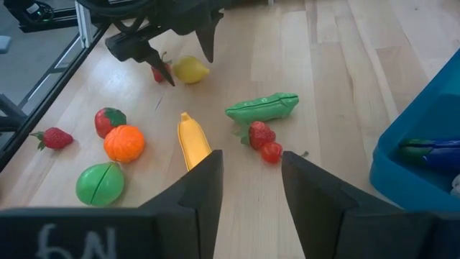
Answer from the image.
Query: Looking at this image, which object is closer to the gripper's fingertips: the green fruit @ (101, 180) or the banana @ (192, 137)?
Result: the banana
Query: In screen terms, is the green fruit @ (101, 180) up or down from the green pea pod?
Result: down
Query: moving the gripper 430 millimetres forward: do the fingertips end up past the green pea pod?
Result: yes
